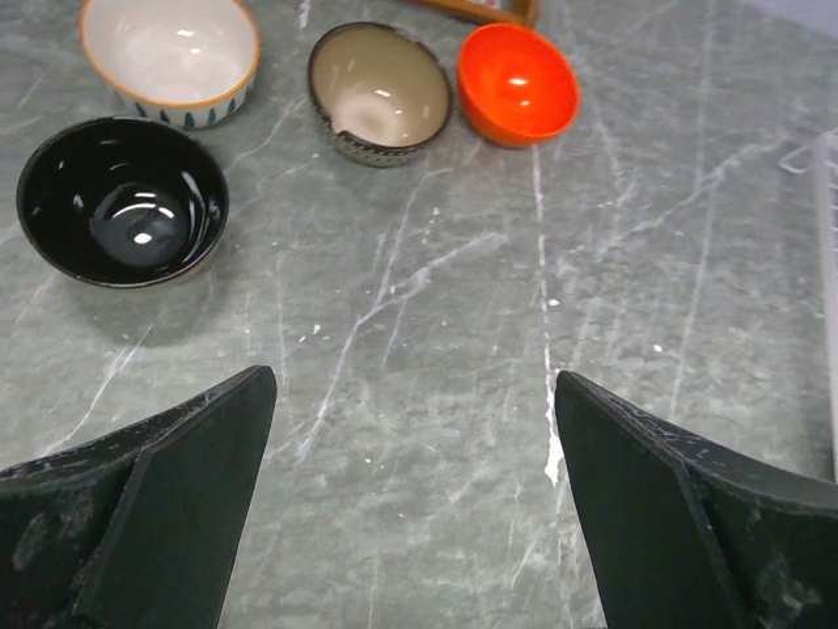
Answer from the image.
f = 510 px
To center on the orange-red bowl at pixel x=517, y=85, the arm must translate right.
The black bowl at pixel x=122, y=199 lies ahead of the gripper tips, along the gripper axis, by 194mm.
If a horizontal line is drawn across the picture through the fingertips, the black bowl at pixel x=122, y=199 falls above it.
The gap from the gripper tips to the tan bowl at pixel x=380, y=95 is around 345mm.
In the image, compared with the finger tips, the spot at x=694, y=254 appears higher.
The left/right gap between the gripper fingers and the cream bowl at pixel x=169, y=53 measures 191mm left.
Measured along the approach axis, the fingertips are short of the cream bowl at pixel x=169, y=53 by 313mm.
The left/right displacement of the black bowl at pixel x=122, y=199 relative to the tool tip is 200mm left.
